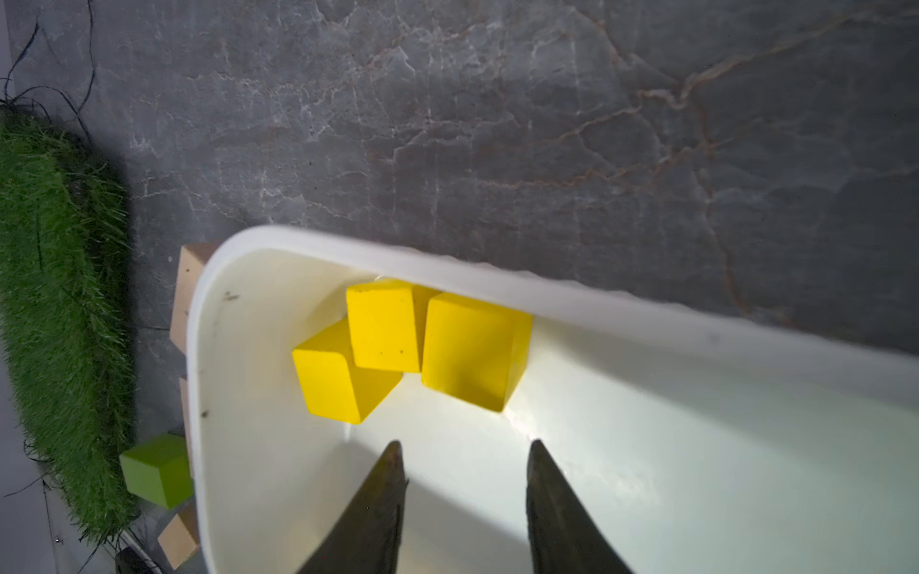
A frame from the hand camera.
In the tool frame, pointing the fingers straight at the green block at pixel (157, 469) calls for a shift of 21.1 cm to the left and 12.1 cm down.
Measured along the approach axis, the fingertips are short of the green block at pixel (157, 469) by 7.9 cm.
